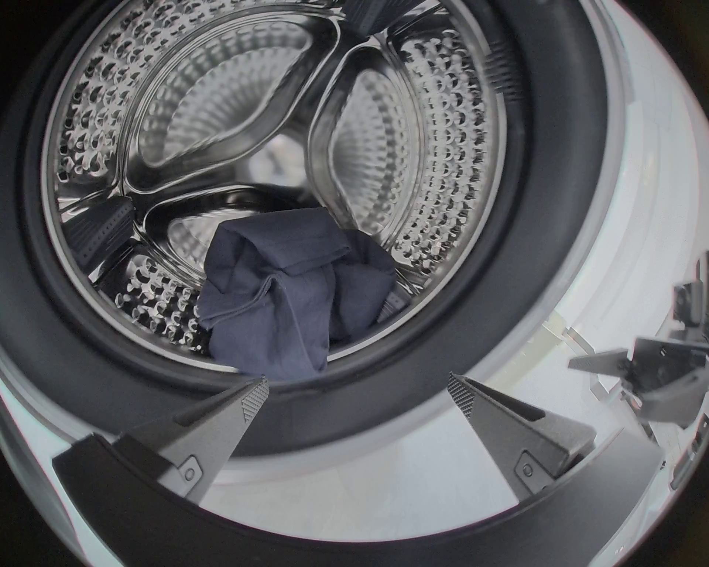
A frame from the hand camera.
What depth does the camera see the cloth at pixel x=288, y=295 at?
[A] 157 millimeters
[B] 110 millimeters
[A]
How far is the surface at x=239, y=432 to the cloth at pixel x=288, y=295?
[A] 212 millimeters
[B] 109 millimeters
[C] 409 millimeters
[D] 57 millimeters
[B]
Which of the surface at x=370, y=263 and the surface at x=239, y=432 is at the greater distance from the camera?
[A] the surface at x=370, y=263
[B] the surface at x=239, y=432
[A]
What's the length of the vector from the surface at x=370, y=263 to the surface at x=375, y=258?
9 millimeters
Please tell me the depth of the surface at x=496, y=310 as seen from the camera.
[A] 118 millimeters
[B] 1060 millimeters
[C] 246 millimeters
[D] 510 millimeters
[A]
How much is the distance from the surface at x=235, y=356 to the surface at x=294, y=283?
[A] 117 millimeters
[B] 78 millimeters
[B]
How far is the surface at x=375, y=258 from me, looking through this camera?
[A] 77 millimeters
[B] 112 millimeters
[C] 233 millimeters
[D] 161 millimeters
[C]
